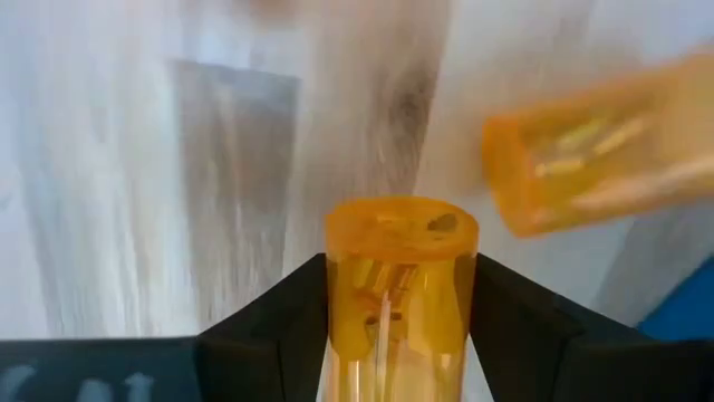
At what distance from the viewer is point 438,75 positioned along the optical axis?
0.12m

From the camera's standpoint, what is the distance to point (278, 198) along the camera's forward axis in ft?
0.43

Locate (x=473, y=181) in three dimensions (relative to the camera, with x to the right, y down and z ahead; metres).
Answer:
(0.041, -0.008, 0.132)

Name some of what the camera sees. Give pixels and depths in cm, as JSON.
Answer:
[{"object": "amber medicine bottle", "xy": [398, 284], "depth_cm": 8.3}]

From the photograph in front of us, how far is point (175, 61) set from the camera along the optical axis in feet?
0.37

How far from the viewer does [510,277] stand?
83 mm

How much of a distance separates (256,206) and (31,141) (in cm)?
7.5

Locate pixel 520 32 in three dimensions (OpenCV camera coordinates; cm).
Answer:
(5.1, -5.5, 11.5)

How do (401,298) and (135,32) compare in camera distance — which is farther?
(135,32)

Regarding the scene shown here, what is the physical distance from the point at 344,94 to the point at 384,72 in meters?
0.01

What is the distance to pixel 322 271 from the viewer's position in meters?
0.09

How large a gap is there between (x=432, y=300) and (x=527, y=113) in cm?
7.7

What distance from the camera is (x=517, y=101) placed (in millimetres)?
122

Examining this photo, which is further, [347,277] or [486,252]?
[486,252]

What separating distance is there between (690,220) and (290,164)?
0.16 metres

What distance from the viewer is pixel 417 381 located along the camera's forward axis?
0.292 ft

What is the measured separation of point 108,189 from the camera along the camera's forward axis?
4.95 inches

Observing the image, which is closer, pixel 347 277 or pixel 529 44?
pixel 347 277
